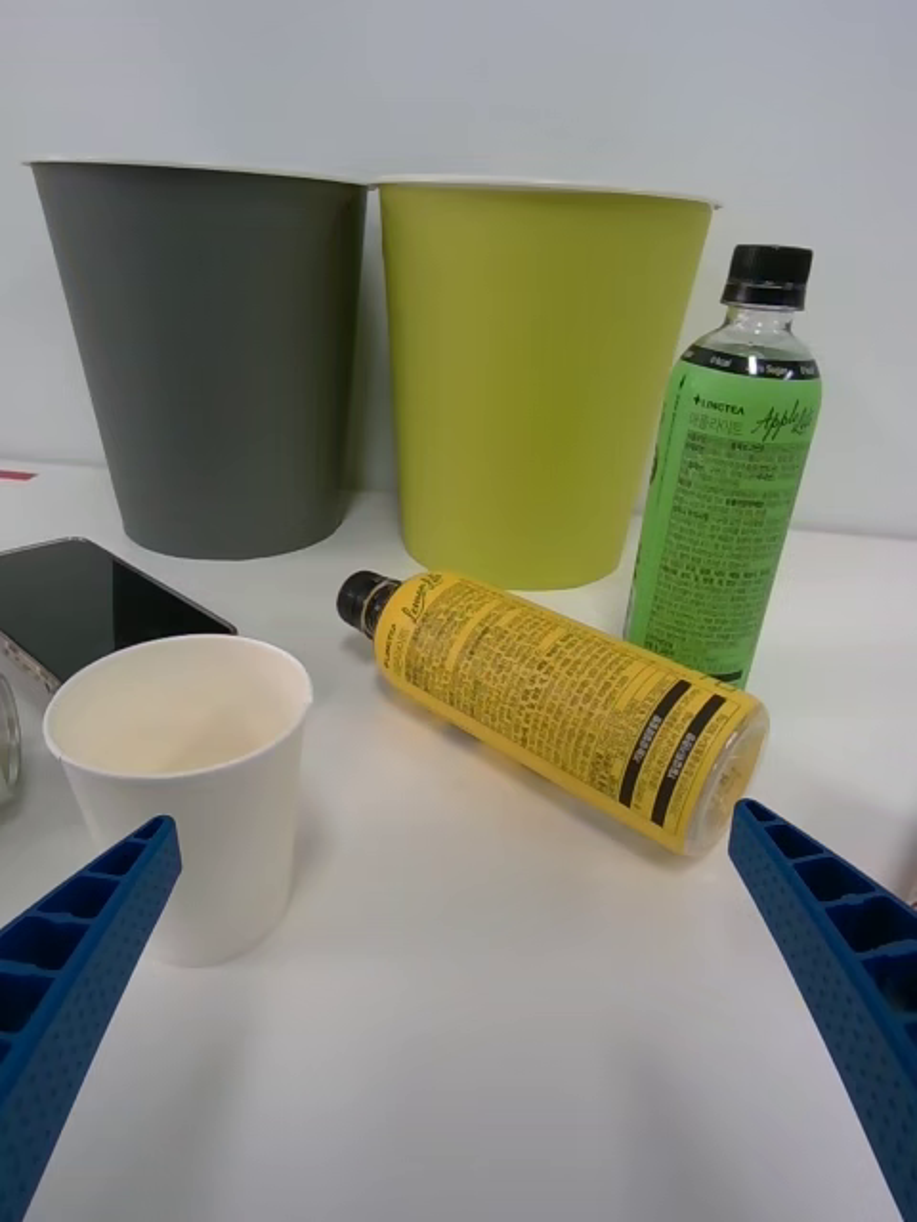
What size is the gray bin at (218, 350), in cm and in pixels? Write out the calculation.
Actual span: about 22.8 cm
Edge pixels: (176, 554), (200, 169)
Span in the image = sqrt((200 - 176)^2 + (554 - 169)^2) = 386 px
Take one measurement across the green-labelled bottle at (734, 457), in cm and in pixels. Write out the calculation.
Actual span: about 6.0 cm
Edge pixels: (658, 437), (800, 475)
Span in the image = sqrt((800 - 658)^2 + (475 - 437)^2) = 147 px
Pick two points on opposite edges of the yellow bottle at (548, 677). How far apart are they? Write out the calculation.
Actual span: about 6.0 cm
Edge pixels: (511, 755), (575, 621)
Span in the image = sqrt((575 - 511)^2 + (755 - 621)^2) = 148 px
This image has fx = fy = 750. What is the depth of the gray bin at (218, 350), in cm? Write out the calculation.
Depth = focal length * actual span / span in the image = 750 * 22.8 / 386 = 44.3 cm
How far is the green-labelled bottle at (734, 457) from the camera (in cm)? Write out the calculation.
Depth = focal length * actual span / span in the image = 750 * 6.0 / 147 = 30.6 cm
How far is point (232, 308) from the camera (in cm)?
41.7
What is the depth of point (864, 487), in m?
0.599
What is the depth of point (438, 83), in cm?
49.6
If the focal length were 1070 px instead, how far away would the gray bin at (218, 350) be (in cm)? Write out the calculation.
Depth = focal length * actual span / span in the image = 1070 * 22.8 / 386 = 63.2 cm
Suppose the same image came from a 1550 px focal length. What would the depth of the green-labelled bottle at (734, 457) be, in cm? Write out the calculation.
Depth = focal length * actual span / span in the image = 1550 * 6.0 / 147 = 63.3 cm
